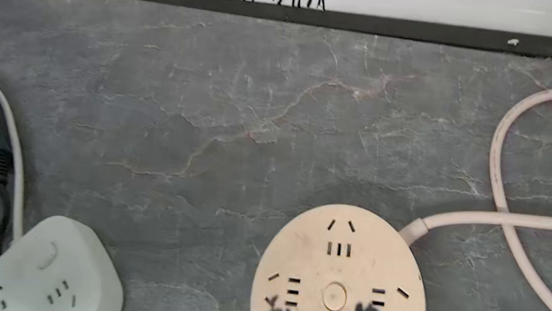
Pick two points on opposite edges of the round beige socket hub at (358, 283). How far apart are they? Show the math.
Real size ≈ 10.6 cm
Edge pixels: (258, 264), (425, 296)
Apparent size = √((425 − 258)² + (296 − 264)²) = 170 px
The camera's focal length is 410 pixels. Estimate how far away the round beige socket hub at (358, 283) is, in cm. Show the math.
Distance from the camera = focal length × real size ÷ apparent size = 410 × 10.6 ÷ 170 = 25.6 cm
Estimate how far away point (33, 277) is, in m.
0.297
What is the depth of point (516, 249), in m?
0.262
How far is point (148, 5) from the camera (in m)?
0.469
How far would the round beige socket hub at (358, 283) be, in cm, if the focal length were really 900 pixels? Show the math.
Distance from the camera = focal length × real size ÷ apparent size = 900 × 10.6 ÷ 170 = 56.1 cm
